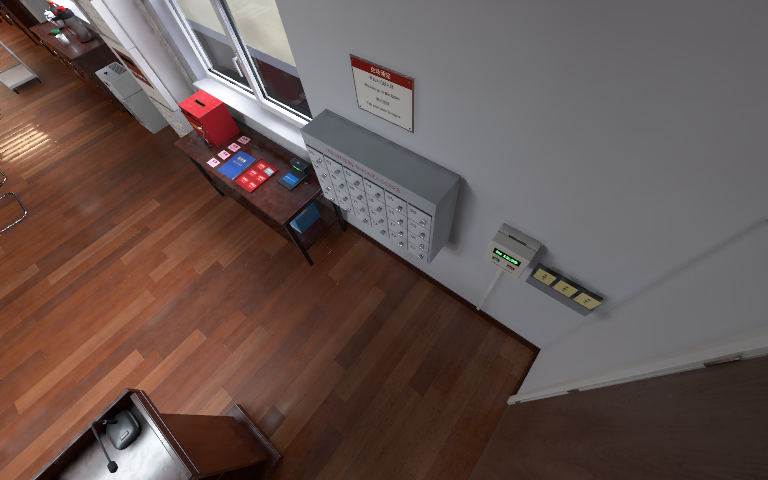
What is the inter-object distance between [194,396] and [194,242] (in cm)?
147.6

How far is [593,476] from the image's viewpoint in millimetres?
868

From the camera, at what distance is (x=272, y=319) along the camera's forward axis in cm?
267.9

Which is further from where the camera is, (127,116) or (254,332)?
(127,116)

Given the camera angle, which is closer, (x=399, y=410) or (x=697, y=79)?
(x=697, y=79)

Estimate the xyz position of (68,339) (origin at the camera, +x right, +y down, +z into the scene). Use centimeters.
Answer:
(-277.3, 87.5, 272.7)

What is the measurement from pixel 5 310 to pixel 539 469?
4.511m

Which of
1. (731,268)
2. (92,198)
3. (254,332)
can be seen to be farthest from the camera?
(92,198)

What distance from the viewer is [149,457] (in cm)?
131.8

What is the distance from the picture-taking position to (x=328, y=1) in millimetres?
1262

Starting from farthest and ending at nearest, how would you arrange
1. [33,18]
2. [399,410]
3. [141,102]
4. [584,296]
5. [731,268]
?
[33,18] → [141,102] → [399,410] → [584,296] → [731,268]

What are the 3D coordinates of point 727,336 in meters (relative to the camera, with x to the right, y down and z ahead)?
(0.776, 0.218, 0.701)

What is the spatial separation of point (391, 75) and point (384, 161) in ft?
1.311

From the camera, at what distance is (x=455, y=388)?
2303 millimetres

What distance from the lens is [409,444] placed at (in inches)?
84.56

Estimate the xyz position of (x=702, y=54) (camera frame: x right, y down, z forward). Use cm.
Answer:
(71.6, -41.7, 69.7)

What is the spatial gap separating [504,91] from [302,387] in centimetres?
235.1

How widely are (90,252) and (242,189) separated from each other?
2.107 m

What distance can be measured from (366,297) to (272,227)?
1.085 m

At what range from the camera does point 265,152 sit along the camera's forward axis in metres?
2.646

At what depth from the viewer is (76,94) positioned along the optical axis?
472.4 cm

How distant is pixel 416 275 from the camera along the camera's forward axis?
2788mm

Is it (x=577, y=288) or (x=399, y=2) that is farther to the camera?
(x=577, y=288)
